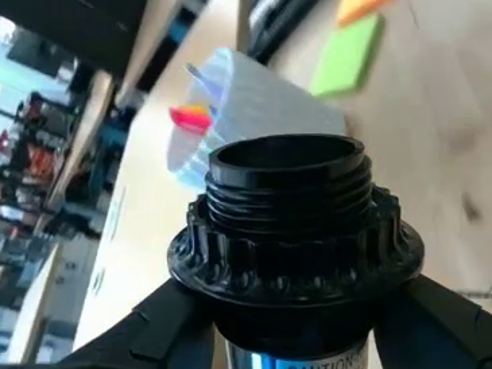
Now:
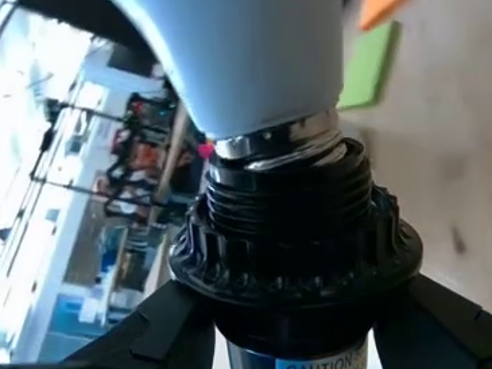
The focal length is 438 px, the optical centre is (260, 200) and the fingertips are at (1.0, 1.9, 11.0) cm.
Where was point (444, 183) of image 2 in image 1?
[449, 157]
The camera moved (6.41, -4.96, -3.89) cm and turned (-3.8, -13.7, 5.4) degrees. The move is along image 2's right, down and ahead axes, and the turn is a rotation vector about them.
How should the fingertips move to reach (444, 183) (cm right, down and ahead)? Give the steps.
Match in image 1: (449, 157)
Lens distortion: small
With the camera's turn undone = (449, 157) rotated by (3.8, 13.7, -5.4) degrees = (586, 93)
Shift in x = 586 - 444 = 142 px
Pixels from centre = 586 - 260 = 326 px
Depth = (focal length * move right - pixels from centre * move ahead) / shift = (438 * 6.41 - 326 * (-3.89)) / 142 = (2807.58 - (-1268.14)) / 142 = 4075.72 / 142 = 28.7 cm
Right of the camera = (x - centre x) * depth / focal length = (444 - 260) * 28.7 / 438 = 12.1 cm
Down from the camera = (y - centre y) * depth / focal length = (183 - 200) * 28.7 / 438 = -1.1 cm
From the fingertips = (right, down, depth) - fingertips = (12.1, -1.1, 28.7) - (1.0, 1.9, 11.0) = (11.1, -3.0, 17.7) cm
If I closed now, would that point be between the fingertips? no
